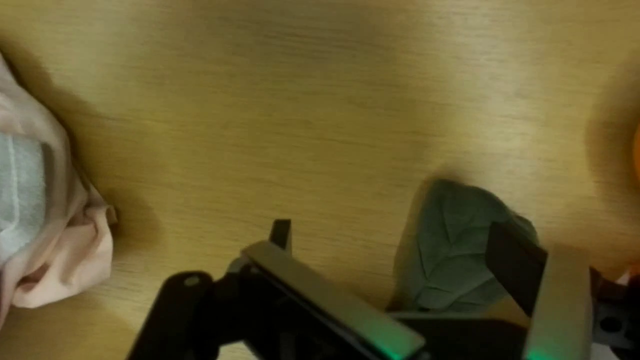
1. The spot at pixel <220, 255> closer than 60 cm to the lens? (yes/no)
Yes.
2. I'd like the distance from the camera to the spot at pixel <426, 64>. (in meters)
0.216 m.
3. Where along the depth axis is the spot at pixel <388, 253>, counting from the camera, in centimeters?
23.9 cm.
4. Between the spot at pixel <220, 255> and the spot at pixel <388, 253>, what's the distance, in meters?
0.114 m.
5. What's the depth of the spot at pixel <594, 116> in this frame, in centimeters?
21.2 cm.
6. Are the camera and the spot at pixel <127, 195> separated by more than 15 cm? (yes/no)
Yes.
